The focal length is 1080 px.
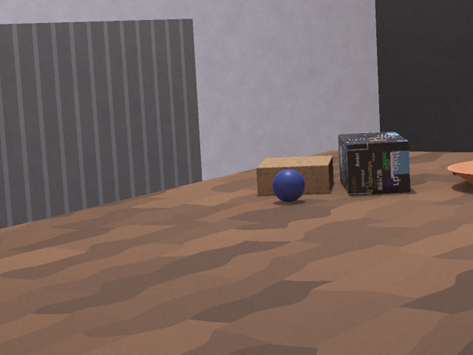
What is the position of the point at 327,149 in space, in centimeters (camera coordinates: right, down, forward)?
(38.2, -11.9, 452.9)

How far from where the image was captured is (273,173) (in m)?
1.375

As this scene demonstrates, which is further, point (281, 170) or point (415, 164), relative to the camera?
point (415, 164)

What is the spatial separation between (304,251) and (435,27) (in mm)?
1039

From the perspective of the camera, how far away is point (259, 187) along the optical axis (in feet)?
4.526

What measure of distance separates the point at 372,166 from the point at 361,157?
0.060 feet

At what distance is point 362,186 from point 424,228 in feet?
0.814

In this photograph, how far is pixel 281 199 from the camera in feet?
4.287

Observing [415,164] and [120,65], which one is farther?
[120,65]

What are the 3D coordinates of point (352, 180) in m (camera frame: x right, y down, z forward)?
(0.143, 0.003, 1.336)

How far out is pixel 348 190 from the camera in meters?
1.340

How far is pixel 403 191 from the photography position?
1.337m

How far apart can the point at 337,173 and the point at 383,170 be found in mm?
227

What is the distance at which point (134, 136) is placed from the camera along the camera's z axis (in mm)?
1878

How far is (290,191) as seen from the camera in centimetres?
129.5

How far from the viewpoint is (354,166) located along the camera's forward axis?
52.52 inches

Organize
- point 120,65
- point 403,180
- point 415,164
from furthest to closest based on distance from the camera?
point 120,65 → point 415,164 → point 403,180
